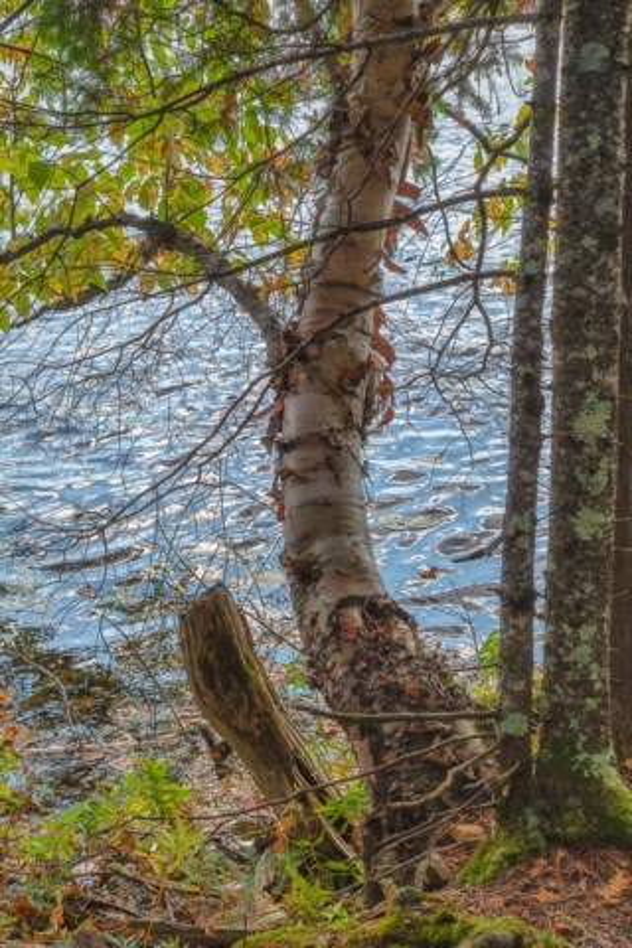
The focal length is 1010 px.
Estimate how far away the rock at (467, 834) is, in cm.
327.1
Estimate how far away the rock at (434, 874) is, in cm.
290.0
